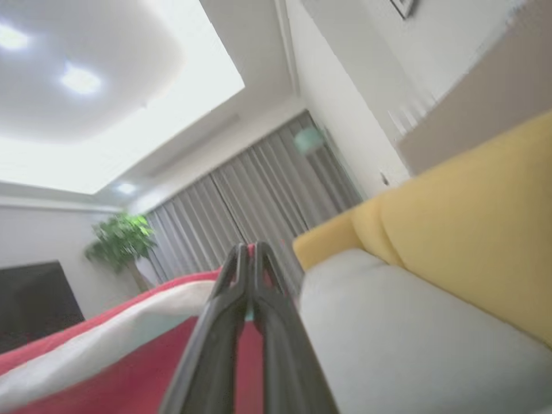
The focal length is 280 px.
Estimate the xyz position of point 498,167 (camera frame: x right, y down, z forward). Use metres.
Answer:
(0.381, -0.068, 0.519)

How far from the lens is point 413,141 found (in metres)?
1.47

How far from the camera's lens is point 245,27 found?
2.45 meters

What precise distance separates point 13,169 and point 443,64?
3.40 metres

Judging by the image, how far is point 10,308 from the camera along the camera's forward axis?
6.137 feet

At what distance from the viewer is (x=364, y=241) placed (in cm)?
234.3

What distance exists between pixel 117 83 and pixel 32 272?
1789 mm

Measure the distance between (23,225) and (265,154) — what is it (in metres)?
2.83

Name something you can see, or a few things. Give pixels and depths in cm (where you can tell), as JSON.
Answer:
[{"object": "striped fabric", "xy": [70, 356]}, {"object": "yellow sofa", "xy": [484, 230], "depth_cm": 58.2}]

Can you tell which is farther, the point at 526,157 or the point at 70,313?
the point at 70,313

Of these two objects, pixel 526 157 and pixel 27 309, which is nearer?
pixel 526 157

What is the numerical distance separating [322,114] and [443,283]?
2476 millimetres

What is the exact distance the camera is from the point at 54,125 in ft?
7.67

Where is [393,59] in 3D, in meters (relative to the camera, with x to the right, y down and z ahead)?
(0.680, -0.856, 1.774)

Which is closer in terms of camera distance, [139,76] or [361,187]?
[139,76]

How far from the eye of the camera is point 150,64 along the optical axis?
7.746 ft

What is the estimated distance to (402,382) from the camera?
0.53 m

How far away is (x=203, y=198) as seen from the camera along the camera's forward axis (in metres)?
3.98
